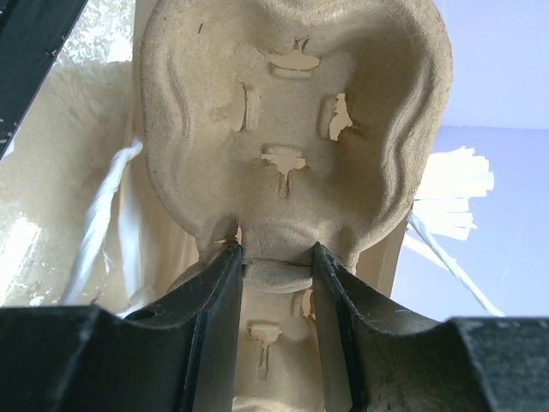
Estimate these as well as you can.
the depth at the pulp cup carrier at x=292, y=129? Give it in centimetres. 15.1 centimetres
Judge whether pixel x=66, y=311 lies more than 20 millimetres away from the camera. yes
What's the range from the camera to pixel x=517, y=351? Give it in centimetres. 3.2 centimetres
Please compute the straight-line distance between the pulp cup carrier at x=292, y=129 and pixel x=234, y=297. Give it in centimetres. 7.9 centimetres
